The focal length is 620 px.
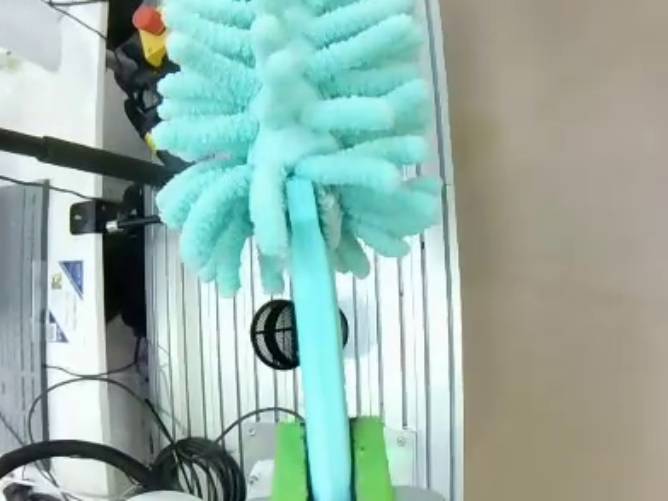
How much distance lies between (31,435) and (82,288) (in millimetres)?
253

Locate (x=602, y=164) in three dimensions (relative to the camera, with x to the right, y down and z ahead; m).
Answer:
(0.241, -0.079, 0.513)

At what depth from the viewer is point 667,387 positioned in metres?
0.47

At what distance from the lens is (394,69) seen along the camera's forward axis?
13.8 centimetres

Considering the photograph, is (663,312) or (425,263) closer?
(663,312)

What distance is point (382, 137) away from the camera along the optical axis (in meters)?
0.14

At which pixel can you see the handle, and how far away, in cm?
[324,418], 12.3 cm

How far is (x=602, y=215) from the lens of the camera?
51.1cm

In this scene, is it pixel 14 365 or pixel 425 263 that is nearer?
pixel 425 263

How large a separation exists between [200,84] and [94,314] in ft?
2.36

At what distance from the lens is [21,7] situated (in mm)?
689

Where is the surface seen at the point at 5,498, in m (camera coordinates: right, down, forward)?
(-0.518, 0.389, 0.819)

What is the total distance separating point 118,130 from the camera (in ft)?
2.88

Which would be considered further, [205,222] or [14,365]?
[14,365]

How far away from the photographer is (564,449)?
509mm

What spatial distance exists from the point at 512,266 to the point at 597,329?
3.81 inches

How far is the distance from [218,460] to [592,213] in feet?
1.92

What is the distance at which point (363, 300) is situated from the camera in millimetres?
753
